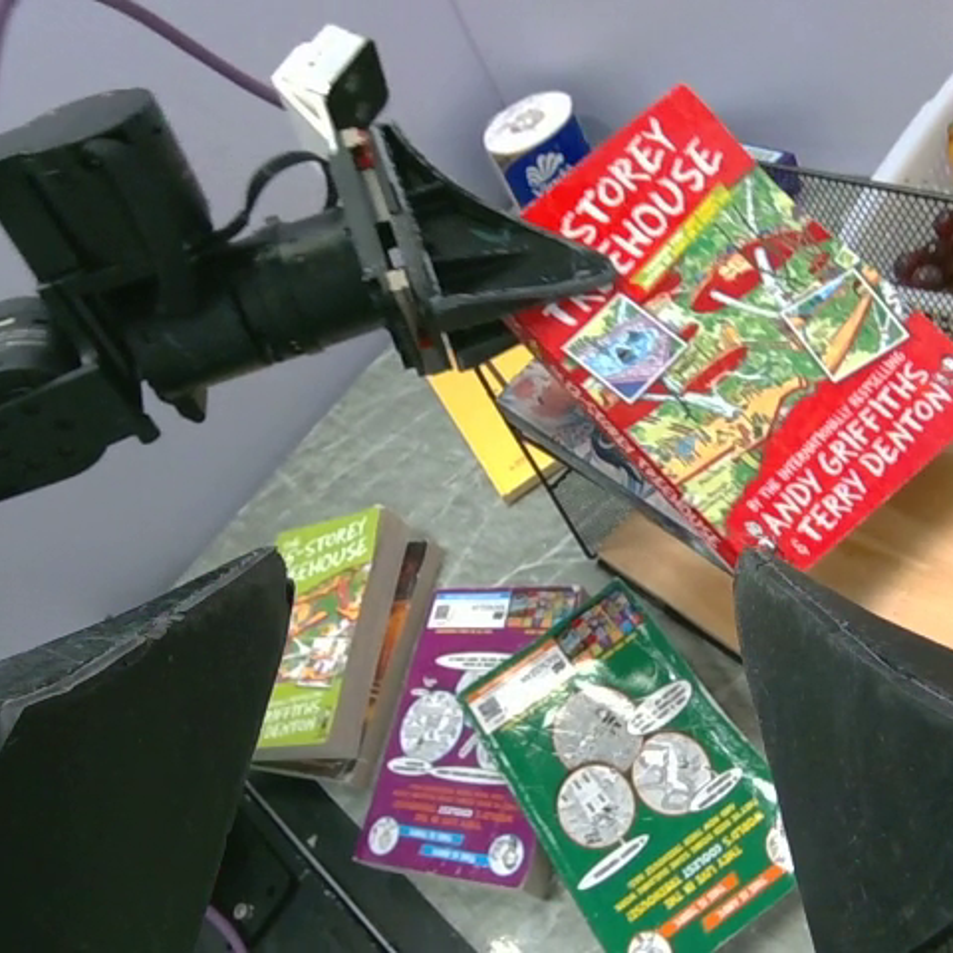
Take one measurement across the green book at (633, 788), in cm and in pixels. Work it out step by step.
Real size ≈ 12.6 cm
Edge pixels: (547, 851), (727, 720)
Size in pixels = √((727 - 547)² + (851 - 720)²) = 223 px
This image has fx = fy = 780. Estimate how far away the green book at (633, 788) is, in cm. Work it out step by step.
Distance = focal length · real size / size in pixels = 780 · 12.6 / 223 = 44.1 cm
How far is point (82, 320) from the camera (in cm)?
31.0
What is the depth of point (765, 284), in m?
0.341
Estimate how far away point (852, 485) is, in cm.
31.8
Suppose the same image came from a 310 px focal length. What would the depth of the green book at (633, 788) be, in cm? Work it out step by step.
Distance = focal length · real size / size in pixels = 310 · 12.6 / 223 = 17.5 cm
